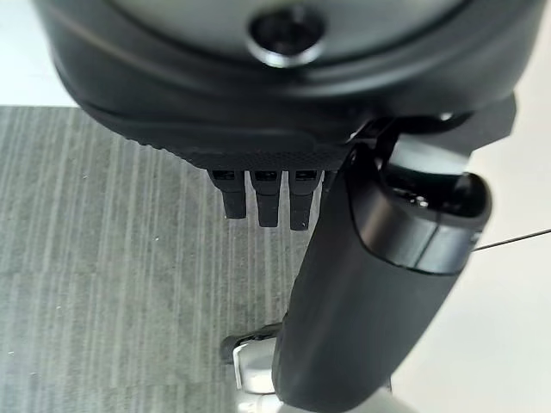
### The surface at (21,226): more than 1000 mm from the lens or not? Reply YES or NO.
NO

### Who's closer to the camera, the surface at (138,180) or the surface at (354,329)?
The surface at (354,329) is closer to the camera.

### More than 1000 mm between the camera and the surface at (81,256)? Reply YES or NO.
NO

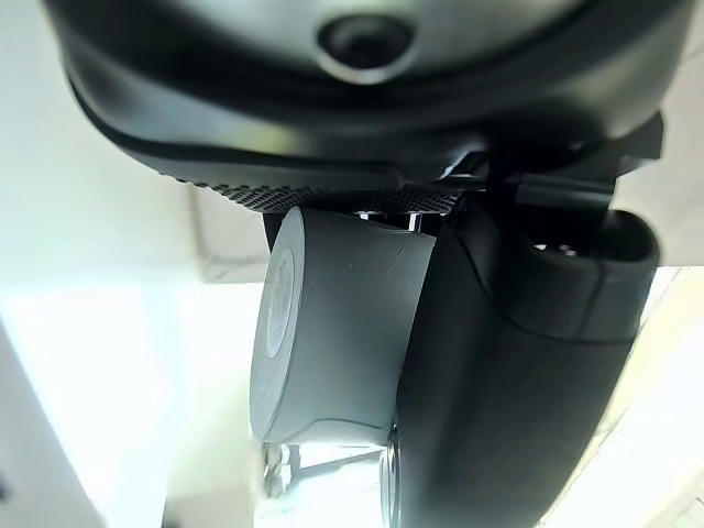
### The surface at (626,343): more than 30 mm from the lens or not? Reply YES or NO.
YES

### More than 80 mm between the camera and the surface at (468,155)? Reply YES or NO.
NO

